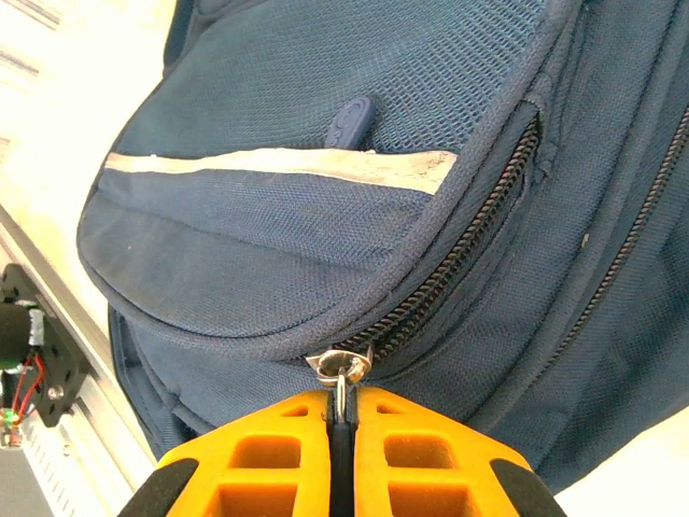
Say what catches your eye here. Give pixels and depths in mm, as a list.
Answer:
- zipper track (474, 231): 96 mm

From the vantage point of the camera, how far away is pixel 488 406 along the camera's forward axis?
0.119 meters

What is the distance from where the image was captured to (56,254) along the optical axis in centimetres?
43.5

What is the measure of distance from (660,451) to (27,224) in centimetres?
59.5

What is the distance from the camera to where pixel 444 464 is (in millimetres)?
69

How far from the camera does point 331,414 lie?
3.09 inches

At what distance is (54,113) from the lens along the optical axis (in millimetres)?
492

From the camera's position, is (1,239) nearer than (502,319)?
No

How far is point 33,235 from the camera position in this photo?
467 mm

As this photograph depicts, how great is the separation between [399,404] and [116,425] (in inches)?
13.42

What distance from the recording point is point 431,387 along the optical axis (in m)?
0.112

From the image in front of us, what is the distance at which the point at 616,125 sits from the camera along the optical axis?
0.116 metres

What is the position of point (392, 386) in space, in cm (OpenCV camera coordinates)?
(1.2, 3.3, 10.8)

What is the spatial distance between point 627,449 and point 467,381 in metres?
0.108

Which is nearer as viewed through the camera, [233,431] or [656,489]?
[233,431]

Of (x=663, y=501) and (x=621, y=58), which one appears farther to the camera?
(x=663, y=501)

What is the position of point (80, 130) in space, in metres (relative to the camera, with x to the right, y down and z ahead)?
(-0.289, -0.137, 0.452)
